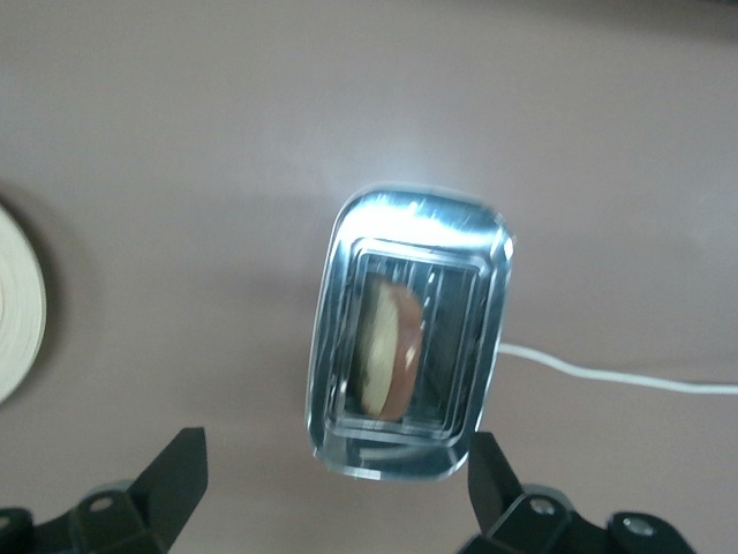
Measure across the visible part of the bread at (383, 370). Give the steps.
Actual span ≈ 10.3 cm
Endpoints: (375, 417), (398, 284)
Span in pixels = √((398 − 375)² + (417 − 284)²) = 135 px
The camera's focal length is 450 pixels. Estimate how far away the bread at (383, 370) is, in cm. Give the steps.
Distance = focal length × actual span / span in pixels = 450 × 10.3 / 135 = 34.3 cm
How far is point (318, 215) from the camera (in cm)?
53.3
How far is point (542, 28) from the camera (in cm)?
52.0
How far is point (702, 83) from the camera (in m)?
0.539
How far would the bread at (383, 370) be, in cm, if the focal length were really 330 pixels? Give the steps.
Distance = focal length × actual span / span in pixels = 330 × 10.3 / 135 = 25.2 cm
